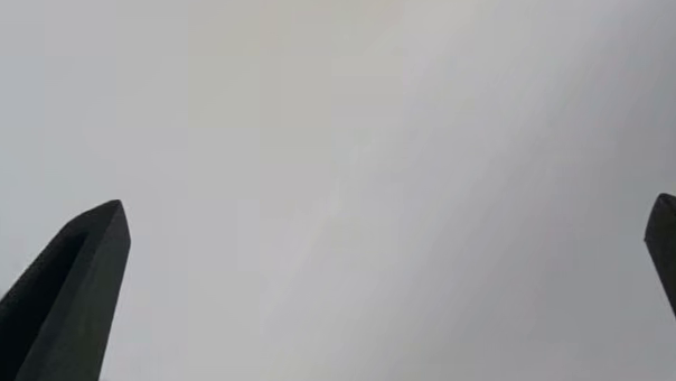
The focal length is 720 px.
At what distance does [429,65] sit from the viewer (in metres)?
0.242

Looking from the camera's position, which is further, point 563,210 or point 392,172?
point 392,172

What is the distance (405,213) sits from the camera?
0.269m

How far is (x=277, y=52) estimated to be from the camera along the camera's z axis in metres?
0.268

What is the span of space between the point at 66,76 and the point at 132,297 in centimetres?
11.3

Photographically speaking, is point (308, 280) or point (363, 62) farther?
point (308, 280)

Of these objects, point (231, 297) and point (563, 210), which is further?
point (231, 297)

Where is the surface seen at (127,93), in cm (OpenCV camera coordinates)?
(-9.0, -4.1, 31.2)

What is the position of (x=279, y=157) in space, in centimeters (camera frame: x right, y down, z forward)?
(-2.3, -1.2, 28.7)

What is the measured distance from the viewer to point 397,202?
26.9 centimetres

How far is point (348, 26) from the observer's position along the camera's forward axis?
0.251 m

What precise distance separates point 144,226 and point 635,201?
217 mm

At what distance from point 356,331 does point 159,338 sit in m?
0.121

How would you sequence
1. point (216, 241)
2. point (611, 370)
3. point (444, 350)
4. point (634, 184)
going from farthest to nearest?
point (216, 241)
point (444, 350)
point (611, 370)
point (634, 184)

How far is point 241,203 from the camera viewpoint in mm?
306

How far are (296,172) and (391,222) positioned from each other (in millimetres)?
43

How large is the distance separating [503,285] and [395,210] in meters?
0.048

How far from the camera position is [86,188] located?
0.349 metres

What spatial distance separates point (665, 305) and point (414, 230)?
0.295 feet

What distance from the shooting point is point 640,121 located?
21.7cm

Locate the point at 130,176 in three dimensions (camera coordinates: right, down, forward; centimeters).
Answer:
(-9.5, -0.6, 33.2)

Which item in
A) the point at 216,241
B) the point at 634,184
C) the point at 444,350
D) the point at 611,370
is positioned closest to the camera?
the point at 634,184

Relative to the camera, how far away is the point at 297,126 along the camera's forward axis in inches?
10.92
